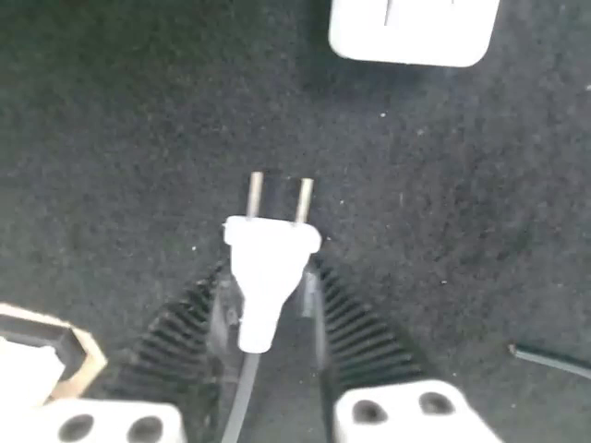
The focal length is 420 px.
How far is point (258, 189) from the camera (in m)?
0.114
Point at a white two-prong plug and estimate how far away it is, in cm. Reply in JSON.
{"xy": [271, 249], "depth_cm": 11.3}
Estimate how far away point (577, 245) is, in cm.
12.5
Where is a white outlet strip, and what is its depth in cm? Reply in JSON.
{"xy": [440, 32], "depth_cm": 8.1}
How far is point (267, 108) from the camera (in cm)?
10.5
